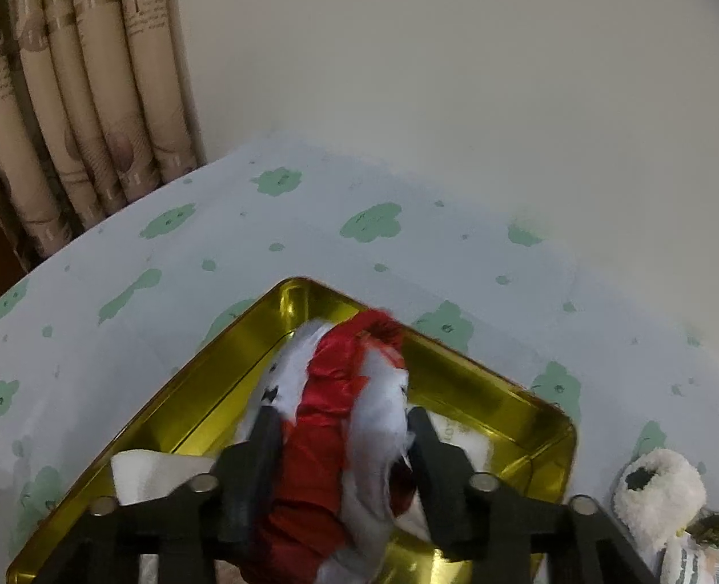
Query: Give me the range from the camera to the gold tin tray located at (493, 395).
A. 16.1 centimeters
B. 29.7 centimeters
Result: A. 16.1 centimeters
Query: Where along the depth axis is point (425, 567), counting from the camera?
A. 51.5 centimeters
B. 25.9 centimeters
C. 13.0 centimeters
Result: C. 13.0 centimeters
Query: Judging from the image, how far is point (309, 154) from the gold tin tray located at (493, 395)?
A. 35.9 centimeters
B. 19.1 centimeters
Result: A. 35.9 centimeters
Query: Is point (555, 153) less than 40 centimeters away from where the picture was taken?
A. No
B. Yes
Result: B. Yes
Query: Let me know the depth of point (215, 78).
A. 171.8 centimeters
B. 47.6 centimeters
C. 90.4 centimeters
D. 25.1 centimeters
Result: B. 47.6 centimeters
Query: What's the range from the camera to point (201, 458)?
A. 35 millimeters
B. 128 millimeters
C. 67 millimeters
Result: B. 128 millimeters
